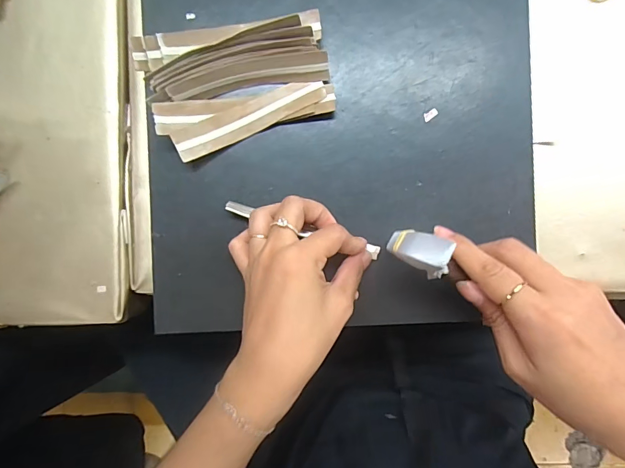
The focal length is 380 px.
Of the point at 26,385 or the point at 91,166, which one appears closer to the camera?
the point at 91,166

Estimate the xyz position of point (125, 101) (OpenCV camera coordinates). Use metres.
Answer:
(-0.163, -0.116, 0.336)

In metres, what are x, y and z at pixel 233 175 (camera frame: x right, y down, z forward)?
(-0.063, -0.047, 0.307)

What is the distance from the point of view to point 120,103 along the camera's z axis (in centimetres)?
33.4

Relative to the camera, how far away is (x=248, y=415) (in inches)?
9.14

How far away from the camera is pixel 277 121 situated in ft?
0.981

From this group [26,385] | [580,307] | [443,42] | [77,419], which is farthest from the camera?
[77,419]

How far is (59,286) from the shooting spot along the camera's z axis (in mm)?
329

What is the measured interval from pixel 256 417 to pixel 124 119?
268 millimetres

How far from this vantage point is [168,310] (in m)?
0.309

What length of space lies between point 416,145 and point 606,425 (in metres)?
0.209

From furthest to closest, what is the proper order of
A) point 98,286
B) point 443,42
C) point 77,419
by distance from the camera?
point 77,419
point 98,286
point 443,42

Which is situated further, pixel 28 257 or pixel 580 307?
pixel 28 257

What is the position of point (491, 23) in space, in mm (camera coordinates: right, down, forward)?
(137, -161, 294)

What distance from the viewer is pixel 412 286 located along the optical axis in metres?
0.304

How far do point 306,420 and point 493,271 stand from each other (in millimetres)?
256

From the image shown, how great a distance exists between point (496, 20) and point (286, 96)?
17.1 centimetres

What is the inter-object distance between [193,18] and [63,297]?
0.839 feet

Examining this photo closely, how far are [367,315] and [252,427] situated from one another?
0.397ft

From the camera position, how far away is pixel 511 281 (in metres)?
0.216

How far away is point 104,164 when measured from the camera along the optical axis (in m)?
0.328

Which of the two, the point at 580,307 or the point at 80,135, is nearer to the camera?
the point at 580,307

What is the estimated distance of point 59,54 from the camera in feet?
1.088
